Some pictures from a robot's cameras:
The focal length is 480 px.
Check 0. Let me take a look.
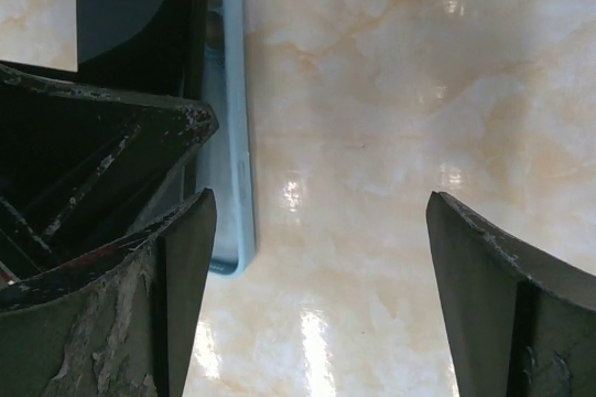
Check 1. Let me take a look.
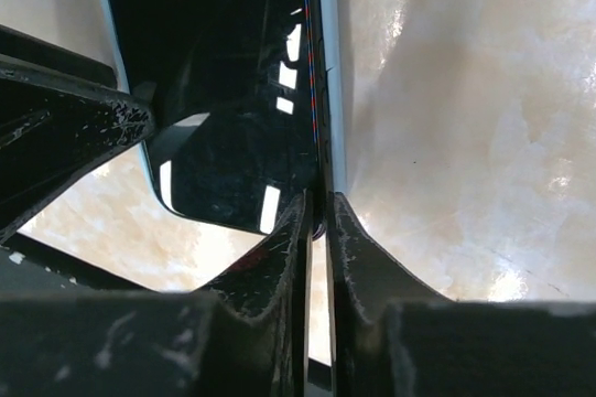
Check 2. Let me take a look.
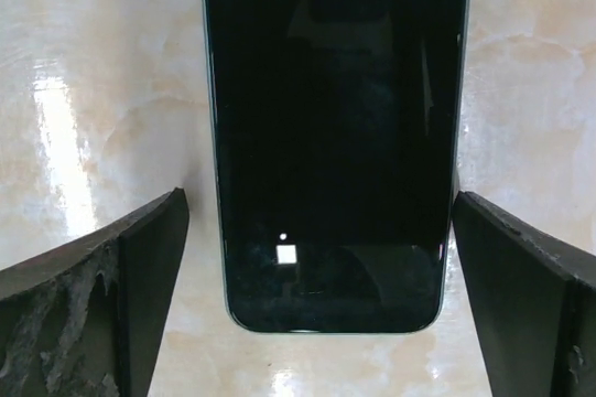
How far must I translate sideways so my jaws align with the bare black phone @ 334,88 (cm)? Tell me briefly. Just about 0.4 cm to the right.
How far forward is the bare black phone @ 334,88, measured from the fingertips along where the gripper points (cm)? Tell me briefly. The bare black phone @ 334,88 is 1.8 cm ahead.
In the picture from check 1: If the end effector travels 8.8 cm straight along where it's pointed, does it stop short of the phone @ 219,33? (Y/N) N
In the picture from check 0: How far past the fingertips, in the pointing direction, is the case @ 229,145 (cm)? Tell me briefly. I'd say 5.5 cm.
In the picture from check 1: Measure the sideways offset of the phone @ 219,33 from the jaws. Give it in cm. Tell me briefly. It's 3.0 cm to the left.
